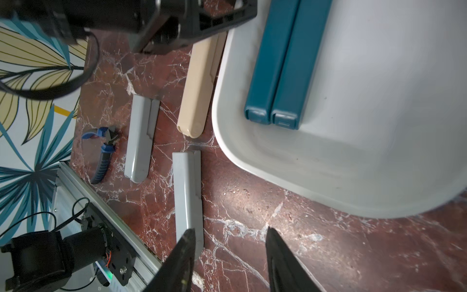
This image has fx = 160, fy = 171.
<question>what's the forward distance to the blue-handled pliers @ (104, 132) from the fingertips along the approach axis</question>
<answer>0.261 m</answer>
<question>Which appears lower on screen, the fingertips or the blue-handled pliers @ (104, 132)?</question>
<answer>the fingertips</answer>
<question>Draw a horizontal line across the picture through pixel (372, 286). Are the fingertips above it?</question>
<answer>yes</answer>
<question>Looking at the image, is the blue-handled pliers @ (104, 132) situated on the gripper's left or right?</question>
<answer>left</answer>
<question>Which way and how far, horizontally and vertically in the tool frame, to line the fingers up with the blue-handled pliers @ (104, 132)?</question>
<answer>left by 0.271 m, down by 0.048 m</answer>
